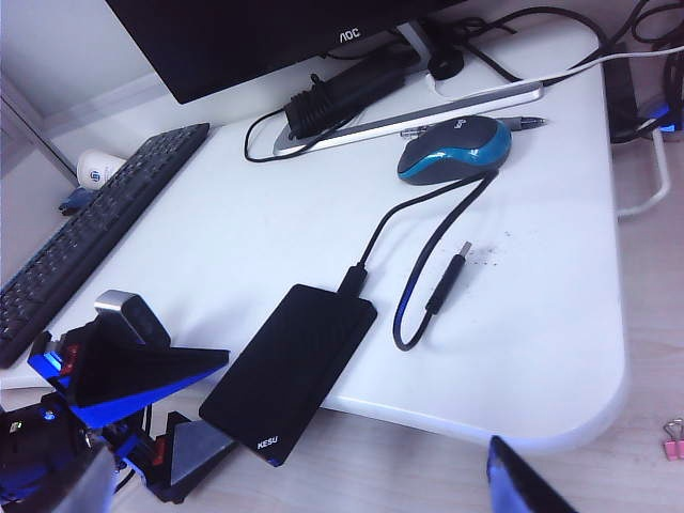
* **the black keyboard located at (91, 236) ↔ the portable hard drive located at (290, 374) distance (mm):** 421
* **object width the mouse (mm):** 50
* **the mouse end-to-end length (mm):** 93
